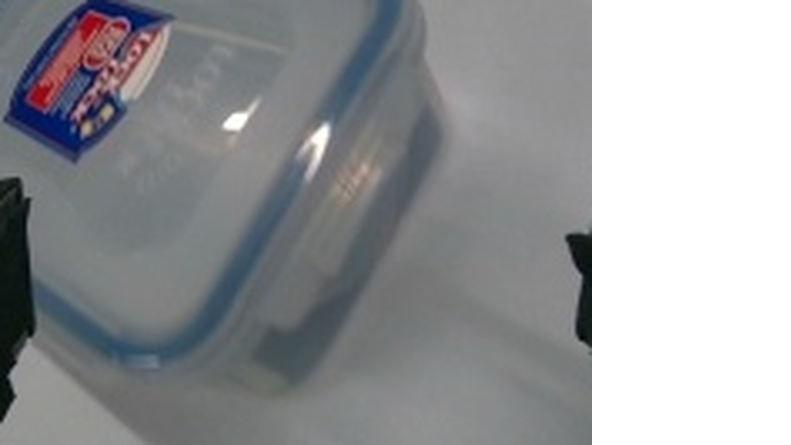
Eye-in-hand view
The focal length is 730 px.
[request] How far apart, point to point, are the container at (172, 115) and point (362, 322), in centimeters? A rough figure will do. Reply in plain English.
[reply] About 6 centimeters apart.
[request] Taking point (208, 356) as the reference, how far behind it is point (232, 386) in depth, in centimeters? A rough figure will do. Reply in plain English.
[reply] I'd say 5 centimeters.
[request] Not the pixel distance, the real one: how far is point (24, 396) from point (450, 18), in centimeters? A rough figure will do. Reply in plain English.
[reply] ~15 centimeters
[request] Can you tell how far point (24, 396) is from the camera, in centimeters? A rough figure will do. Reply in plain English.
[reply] 19 centimeters from the camera.
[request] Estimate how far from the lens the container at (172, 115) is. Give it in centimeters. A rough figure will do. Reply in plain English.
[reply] It's 14 centimeters away.
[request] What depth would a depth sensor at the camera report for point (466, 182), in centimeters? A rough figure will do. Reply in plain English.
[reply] The camera is 16 centimeters from point (466, 182).
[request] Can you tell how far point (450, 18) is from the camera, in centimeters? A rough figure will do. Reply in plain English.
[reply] That's 18 centimeters.
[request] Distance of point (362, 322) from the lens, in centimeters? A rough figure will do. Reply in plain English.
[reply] Around 16 centimeters.
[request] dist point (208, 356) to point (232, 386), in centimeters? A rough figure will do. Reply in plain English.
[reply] 5 centimeters
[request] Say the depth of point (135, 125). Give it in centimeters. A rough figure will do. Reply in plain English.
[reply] It's about 14 centimeters away.
